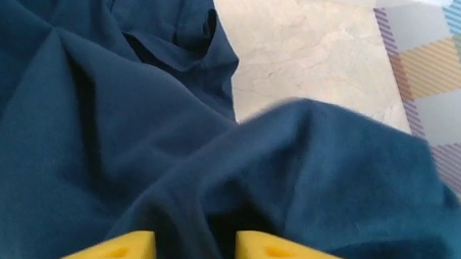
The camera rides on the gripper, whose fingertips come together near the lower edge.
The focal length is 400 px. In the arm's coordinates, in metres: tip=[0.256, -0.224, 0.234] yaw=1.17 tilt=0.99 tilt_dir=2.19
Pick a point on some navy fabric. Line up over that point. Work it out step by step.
Navy fabric: at (54, 61)
Going straight down, the gripper lands at: (181, 252)
Offset right in the picture ≈ 0.009 m, ignoring height (the point only appears left of the landing spot because of the viewpoint)
Offset up in the picture ≈ 0.106 m
Picture right, in the arm's axes = (cos(yaw), sin(yaw)) = (cos(1.17), sin(1.17)) = (0.390, 0.921)
Picture up, in the arm's axes = (-sin(yaw), cos(yaw)) = (-0.921, 0.390)
Move = offset right × picture right + offset up × picture up = 0.009 × (0.390, 0.921) + 0.106 × (-0.921, 0.390) = (-0.094, 0.050) m
New position = tip + move = (0.256, -0.224) + (-0.094, 0.050) = (0.162, -0.174) m
Length of the move = √((-0.094)² + 0.050²) = 0.106 m
Lined up already (within 0.02 m)? 0.106 ≥ 0.02, so no
